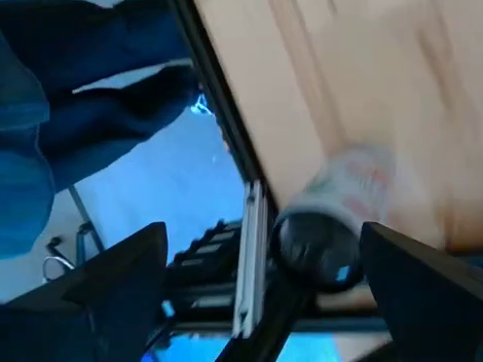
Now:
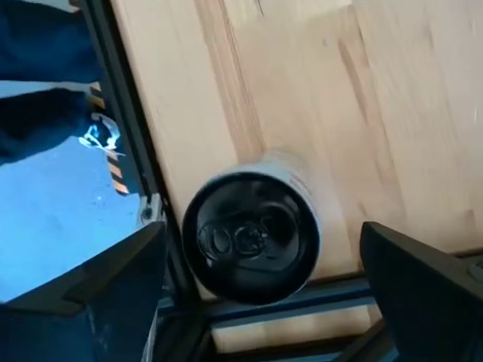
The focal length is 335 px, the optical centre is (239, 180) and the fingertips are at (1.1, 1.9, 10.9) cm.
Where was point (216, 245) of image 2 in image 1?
[293, 252]
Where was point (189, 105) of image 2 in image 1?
[277, 104]
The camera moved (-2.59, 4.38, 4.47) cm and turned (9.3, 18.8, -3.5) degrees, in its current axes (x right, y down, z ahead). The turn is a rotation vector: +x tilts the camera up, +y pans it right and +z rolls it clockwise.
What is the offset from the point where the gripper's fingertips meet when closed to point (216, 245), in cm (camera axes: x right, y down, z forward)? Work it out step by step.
Match in image 1: (293, 252)
Lens distortion: small
With the camera's turn undone = (293, 252) rotated by (-9.3, -18.8, 3.5) degrees = (175, 312)
Shift in y = 312 - 245 = 67 px
Pixels from centre = 312 - 180 = 132 px
Depth = (focal length · move down - pixels from centre · move ahead) / shift = (335 · 4.38 - 132 · 4.47) / 67 = (1467.3 - 590.04) / 67 = 877.26 / 67 = 13.1 cm
Right of the camera = (x - centre x) · depth / focal length = (216 - 239) · 13.1 / 335 = -0.9 cm
Down from the camera = (y - centre y) · depth / focal length = (245 - 180) · 13.1 / 335 = 2.5 cm
Offset = (right, down, depth) - fingertips = (-0.9, 2.5, 13.1) - (1.1, 1.9, 10.9) = (-2.0, 0.6, 2.2) cm
Between the fingers? no
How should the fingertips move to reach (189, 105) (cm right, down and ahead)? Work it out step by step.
Match in image 1: (277, 104)
Lens distortion: small
With the camera's turn undone = (277, 104) rotated by (-9.3, -18.8, 3.5) degrees = (169, 158)
Shift in y = 158 - 105 = 53 px
Pixels from centre = 158 - 180 = -22 px
Depth = (focal length · move down - pixels from centre · move ahead) / shift = (335 · 4.38 - (-22) · 4.47) / 53 = (1467.3 - (-98.34)) / 53 = 1565.64 / 53 = 29.5 cm
Right of the camera = (x - centre x) · depth / focal length = (189 - 239) · 29.5 / 335 = -4.4 cm
Down from the camera = (y - centre y) · depth / focal length = (105 - 180) · 29.5 / 335 = -6.6 cm
Offset = (right, down, depth) - fingertips = (-4.4, -6.6, 29.5) - (1.1, 1.9, 10.9) = (-5.5, -8.5, 18.6) cm
Between the fingers? no
